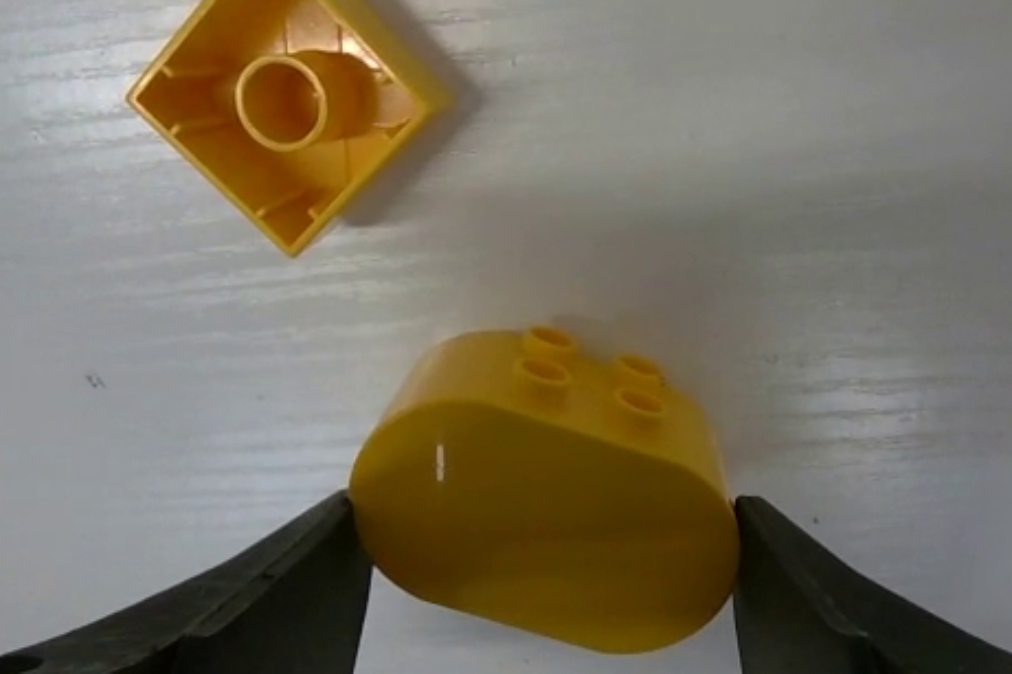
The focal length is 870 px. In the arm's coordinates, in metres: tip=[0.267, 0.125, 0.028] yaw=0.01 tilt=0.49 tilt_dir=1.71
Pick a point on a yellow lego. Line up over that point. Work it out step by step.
Yellow lego: at (536, 486)
Where the gripper would land: (549, 514)
Offset right in the picture ≈ 0.000 m
Offset up in the picture ≈ 0.013 m
Picture right, in the arm's axes = (cos(yaw), sin(yaw)) = (cos(0.01), sin(0.01)) = (1.000, 0.010)
Picture up, in the arm's axes = (-sin(yaw), cos(yaw)) = (-0.010, 1.000)
Move = offset right × picture right + offset up × picture up = 0.000 × (1.000, 0.010) + 0.013 × (-0.010, 1.000) = (0.000, 0.013) m
New position = tip + move = (0.267, 0.125) + (0.000, 0.013) = (0.267, 0.138) m
Length of the move = √(0.000² + 0.013²) = 0.013 m
Already lined up (within 0.02 m)? 0.013 < 0.02, so yes
